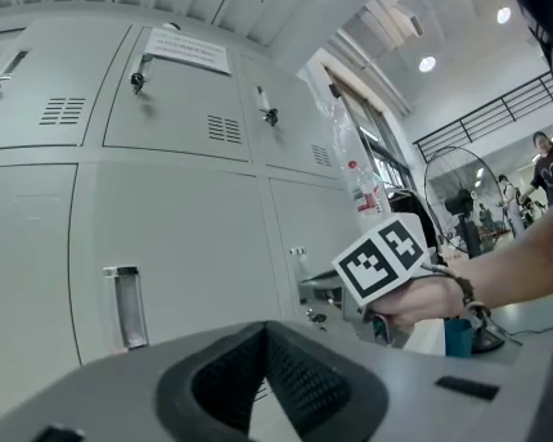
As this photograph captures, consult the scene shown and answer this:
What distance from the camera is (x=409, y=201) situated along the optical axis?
1.807 m

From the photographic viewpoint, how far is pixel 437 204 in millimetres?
4514

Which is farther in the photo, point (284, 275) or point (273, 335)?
point (284, 275)

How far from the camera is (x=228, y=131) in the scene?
0.357 m

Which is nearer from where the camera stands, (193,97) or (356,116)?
(193,97)

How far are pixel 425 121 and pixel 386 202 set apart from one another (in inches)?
237.09

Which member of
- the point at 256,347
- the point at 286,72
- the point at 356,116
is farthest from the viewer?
the point at 356,116

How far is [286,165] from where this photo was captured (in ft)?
1.393

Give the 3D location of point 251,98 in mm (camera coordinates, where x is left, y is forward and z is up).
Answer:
(58, 434, 305)

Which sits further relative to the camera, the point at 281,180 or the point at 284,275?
the point at 281,180

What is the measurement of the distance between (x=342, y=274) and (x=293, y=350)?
0.154 m

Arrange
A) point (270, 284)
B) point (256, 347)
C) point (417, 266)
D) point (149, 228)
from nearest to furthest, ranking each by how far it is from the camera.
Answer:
point (256, 347), point (417, 266), point (149, 228), point (270, 284)

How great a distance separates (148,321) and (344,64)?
4845 mm

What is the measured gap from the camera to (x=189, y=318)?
8.60 inches

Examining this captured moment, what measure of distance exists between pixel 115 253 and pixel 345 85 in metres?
5.117

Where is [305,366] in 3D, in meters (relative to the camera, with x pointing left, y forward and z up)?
(-0.013, 0.071, -0.063)

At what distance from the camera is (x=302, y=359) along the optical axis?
74 mm

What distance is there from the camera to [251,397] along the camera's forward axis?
0.082m

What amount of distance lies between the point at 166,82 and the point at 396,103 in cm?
648.6

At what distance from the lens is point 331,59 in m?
3.189

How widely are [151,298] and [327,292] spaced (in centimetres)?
23.3

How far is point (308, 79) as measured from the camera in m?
1.841

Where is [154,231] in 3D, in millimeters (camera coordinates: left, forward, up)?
(159, 227, -14)
